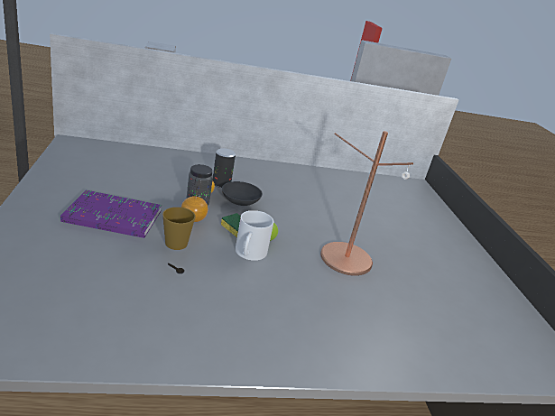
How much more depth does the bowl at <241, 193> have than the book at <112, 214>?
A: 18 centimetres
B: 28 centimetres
B
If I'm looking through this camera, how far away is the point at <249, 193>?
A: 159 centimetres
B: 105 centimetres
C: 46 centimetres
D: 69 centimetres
A
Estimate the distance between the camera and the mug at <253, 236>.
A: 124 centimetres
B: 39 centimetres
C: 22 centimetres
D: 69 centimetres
A
